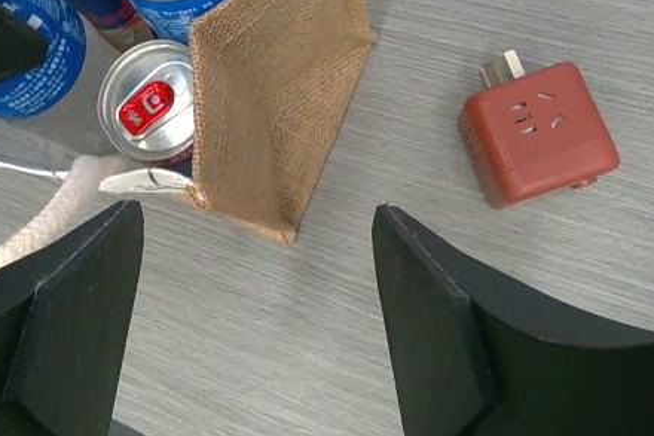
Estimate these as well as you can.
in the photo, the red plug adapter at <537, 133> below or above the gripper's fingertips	above
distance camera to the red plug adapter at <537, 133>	28 cm
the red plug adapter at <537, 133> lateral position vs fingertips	13 cm right
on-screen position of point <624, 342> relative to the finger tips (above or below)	below
